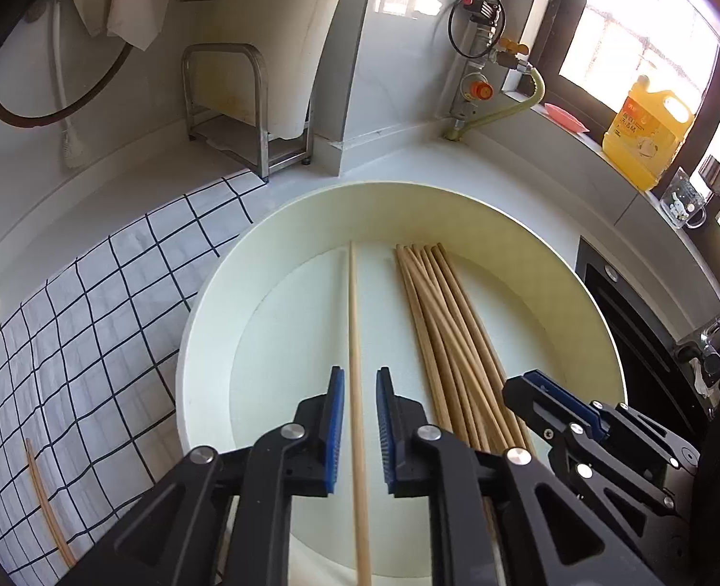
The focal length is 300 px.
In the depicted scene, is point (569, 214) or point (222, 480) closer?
point (222, 480)

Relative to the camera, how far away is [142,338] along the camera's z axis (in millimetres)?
187

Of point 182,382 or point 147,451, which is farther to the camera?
point 147,451

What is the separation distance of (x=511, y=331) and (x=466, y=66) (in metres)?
0.458

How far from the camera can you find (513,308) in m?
0.238

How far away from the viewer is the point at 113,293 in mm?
201

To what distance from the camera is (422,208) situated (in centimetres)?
23.3

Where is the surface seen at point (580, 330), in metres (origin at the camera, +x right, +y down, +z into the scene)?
(0.185, 0.030, 0.194)

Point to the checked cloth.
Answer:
(97,316)

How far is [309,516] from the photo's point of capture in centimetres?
12.6

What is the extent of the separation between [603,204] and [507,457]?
0.566m

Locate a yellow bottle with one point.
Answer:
(648, 129)

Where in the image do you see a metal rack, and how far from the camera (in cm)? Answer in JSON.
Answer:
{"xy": [245, 105], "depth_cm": 25.7}

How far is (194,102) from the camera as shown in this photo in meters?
0.322

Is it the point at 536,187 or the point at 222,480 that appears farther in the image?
the point at 536,187

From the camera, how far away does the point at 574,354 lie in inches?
7.78

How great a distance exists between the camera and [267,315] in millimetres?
194

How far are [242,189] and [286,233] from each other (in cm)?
12.6

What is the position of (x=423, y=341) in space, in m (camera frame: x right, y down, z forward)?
(0.044, 0.034, 0.199)

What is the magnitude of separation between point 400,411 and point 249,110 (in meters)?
0.319

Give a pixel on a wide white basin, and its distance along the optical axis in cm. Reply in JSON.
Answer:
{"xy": [207, 316], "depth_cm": 13.5}
